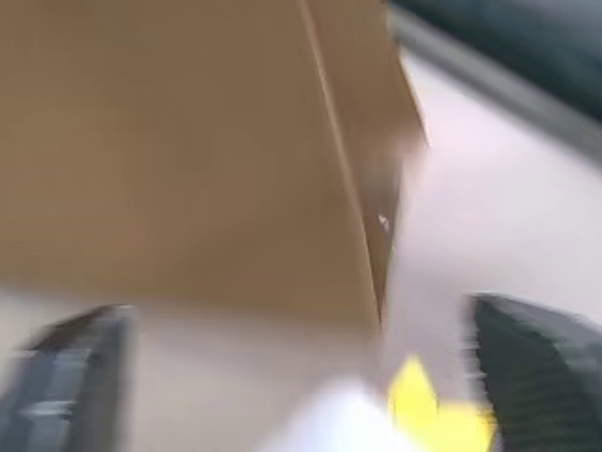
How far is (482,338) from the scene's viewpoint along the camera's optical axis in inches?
4.03

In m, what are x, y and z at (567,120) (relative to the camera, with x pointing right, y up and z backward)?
(0.154, 0.061, -0.448)

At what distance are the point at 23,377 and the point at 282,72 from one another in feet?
0.468

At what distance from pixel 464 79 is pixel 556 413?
0.425 m

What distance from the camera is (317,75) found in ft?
0.665

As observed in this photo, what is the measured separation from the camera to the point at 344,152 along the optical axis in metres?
0.221

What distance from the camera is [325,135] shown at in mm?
214

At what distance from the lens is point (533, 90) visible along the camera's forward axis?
1.564ft

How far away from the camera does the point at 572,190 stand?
389 millimetres

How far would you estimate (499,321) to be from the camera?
0.096 metres

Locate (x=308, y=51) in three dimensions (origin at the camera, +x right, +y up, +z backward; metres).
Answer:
(0.002, 0.046, -0.197)

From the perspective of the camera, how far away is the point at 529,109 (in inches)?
17.93

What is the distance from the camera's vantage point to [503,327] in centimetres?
9.5

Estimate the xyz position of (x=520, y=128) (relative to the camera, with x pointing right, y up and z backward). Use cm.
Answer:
(12.4, 5.6, -43.8)
